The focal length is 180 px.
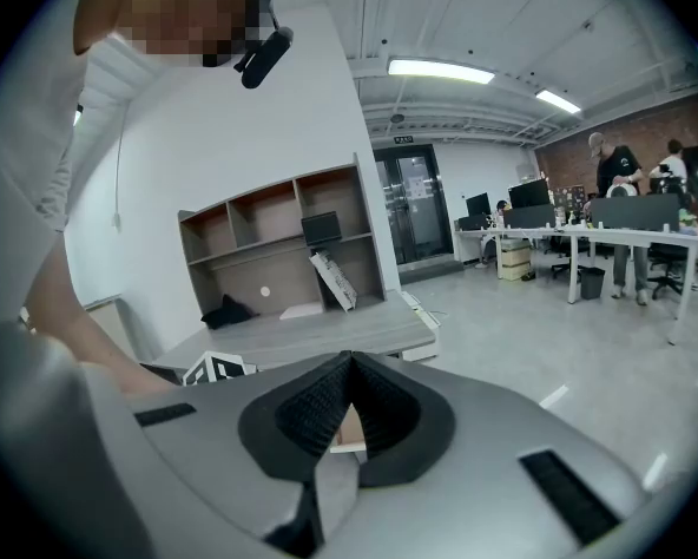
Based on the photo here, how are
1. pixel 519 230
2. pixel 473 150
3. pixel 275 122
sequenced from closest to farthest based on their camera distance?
pixel 275 122 → pixel 519 230 → pixel 473 150

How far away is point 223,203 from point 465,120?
13.393 feet

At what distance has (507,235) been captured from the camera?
6.272 ft

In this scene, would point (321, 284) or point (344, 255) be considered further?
point (344, 255)

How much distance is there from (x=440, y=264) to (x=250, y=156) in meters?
3.58

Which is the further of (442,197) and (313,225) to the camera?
(442,197)

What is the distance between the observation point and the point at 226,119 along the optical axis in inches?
24.79

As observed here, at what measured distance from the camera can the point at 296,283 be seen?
82.3 cm

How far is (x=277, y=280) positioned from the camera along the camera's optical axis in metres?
0.82

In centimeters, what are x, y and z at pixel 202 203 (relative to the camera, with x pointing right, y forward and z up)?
(-78.7, 73.9, 38.7)

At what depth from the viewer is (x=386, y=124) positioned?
7.478 feet

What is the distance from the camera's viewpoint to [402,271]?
3.46 meters

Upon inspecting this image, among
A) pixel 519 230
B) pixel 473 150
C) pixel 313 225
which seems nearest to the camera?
pixel 313 225

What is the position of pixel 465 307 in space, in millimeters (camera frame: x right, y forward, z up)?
(1360, 1852, -347)

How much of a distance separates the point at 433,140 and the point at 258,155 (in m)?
3.78

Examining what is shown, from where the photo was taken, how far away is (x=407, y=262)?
3525 millimetres

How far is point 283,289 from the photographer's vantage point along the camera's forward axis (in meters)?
0.83

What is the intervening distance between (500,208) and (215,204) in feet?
12.45

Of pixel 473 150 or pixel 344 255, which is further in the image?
pixel 473 150

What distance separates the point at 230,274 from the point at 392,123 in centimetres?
307.3

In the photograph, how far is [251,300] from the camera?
33.37 inches

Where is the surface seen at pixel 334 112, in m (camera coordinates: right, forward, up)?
(-0.079, 0.635, 0.789)

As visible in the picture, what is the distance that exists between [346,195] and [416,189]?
3.16 meters
